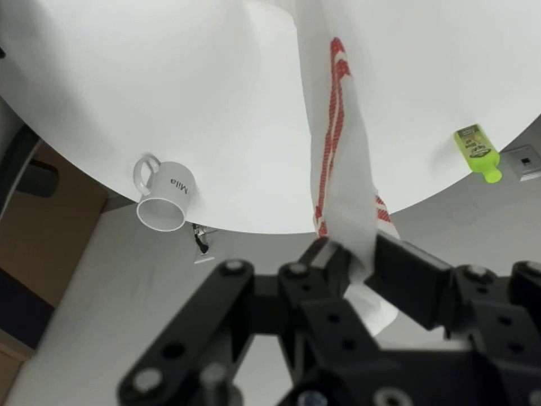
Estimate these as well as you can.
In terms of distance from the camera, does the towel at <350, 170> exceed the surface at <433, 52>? No.
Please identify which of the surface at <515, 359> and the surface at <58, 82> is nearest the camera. The surface at <515, 359>.
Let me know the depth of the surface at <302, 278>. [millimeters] Approximately 120 millimeters.
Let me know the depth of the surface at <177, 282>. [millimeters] Approximately 1352 millimeters.
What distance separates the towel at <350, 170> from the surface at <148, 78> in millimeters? Approximately 554 millimeters.
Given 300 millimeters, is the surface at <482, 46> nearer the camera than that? No.
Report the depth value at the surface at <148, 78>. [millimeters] Approximately 637 millimeters.
